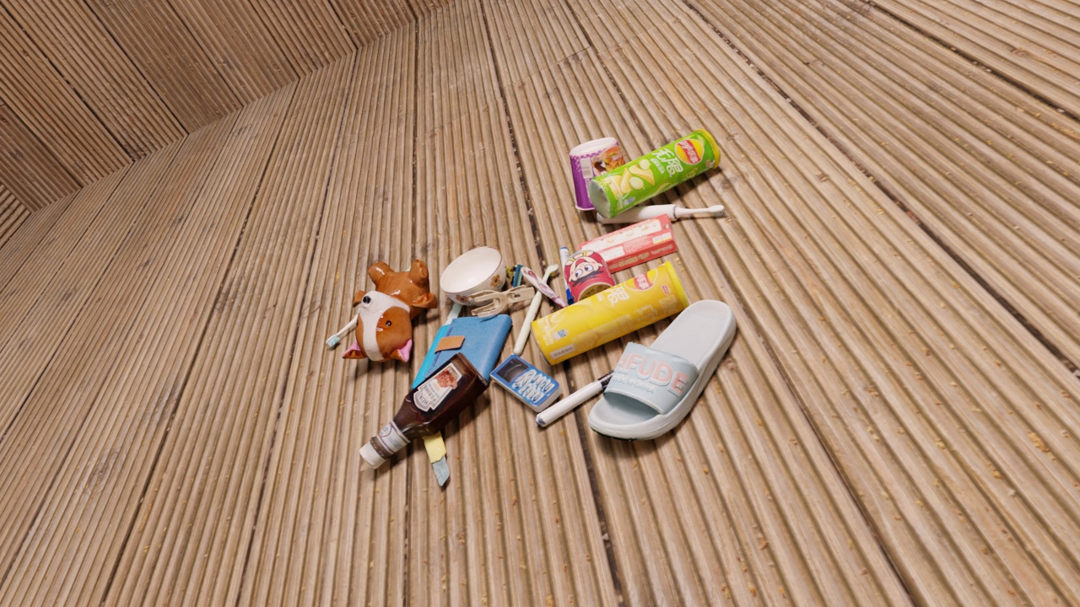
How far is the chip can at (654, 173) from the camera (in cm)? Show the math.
Opposite edges: (591, 202), (716, 142)
True size across the view ≈ 22.5 cm
Size in the image = √((716 - 591)² + (202 - 142)²) = 139 px
Focal length ≈ 770 px
Distance = focal length · true size / size in the image = 770 · 22.5 / 139 = 124.6 cm
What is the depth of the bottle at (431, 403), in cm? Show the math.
Opposite edges: (365, 461), (475, 368)
True size across the view ≈ 20.0 cm
Size in the image = √((475 - 365)² + (461 - 368)²) = 144 px
Distance = focal length · true size / size in the image = 770 · 20.0 / 144 = 106.9 cm
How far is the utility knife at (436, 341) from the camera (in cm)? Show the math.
Opposite edges: (459, 303), (413, 388)
True size across the view ≈ 15.3 cm
Size in the image = √((459 - 413)² + (388 - 303)²) = 97 px
Distance = focal length · true size / size in the image = 770 · 15.3 / 97 = 121.5 cm
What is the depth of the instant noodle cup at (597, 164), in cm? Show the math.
Opposite edges: (593, 140), (592, 210)
True size across the view ≈ 12.0 cm
Size in the image = √((593 - 592)² + (210 - 140)²) = 70 px
Distance = focal length · true size / size in the image = 770 · 12.0 / 70 = 132.0 cm
